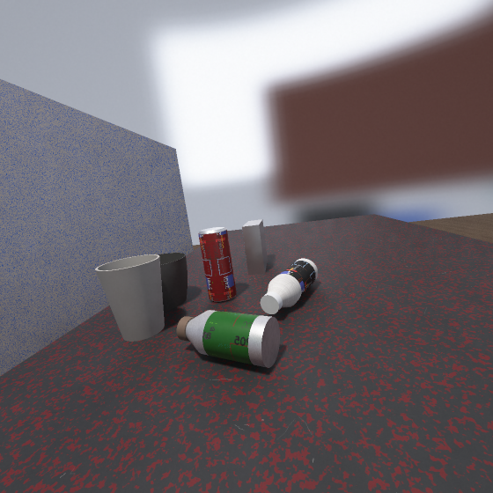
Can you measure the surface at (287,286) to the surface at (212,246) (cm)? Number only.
14.7
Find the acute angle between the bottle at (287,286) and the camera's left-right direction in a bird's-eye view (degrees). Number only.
59
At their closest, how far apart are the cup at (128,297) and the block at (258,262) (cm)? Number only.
23.4
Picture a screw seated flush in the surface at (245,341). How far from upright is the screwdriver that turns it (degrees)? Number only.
63
